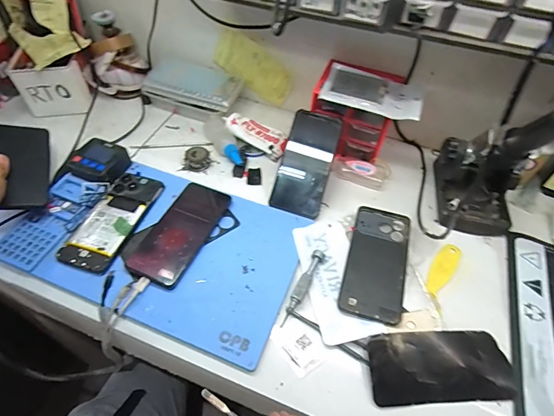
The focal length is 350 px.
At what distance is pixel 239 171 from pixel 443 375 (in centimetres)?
39.5

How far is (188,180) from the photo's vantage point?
0.562 meters

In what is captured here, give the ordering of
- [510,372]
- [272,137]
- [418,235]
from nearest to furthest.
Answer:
[510,372] < [418,235] < [272,137]

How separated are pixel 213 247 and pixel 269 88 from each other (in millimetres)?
339

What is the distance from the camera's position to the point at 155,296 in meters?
0.435

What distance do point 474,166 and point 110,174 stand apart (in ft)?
1.765

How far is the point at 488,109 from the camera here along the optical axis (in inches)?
22.45

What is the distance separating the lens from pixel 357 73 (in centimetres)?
55.0

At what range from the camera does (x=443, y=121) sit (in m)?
0.603

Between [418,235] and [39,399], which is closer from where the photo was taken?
[418,235]

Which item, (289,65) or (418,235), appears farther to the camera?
(289,65)

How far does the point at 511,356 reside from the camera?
413 mm

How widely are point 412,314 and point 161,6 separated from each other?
59.2cm

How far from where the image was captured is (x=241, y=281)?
1.479 feet

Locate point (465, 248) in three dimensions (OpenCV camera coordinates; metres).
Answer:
(0.269, 0.058, 0.501)

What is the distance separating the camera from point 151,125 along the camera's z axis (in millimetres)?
643

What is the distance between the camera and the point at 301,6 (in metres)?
0.421

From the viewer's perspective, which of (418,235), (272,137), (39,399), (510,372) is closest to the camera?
(510,372)

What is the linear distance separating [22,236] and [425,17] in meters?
0.571

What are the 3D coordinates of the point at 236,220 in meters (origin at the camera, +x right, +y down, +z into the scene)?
(-0.058, 0.018, 0.510)

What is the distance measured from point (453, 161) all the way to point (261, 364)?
389mm

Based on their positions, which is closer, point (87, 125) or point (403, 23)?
point (403, 23)

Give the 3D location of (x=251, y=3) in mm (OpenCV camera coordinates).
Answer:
(-34, -269, 460)
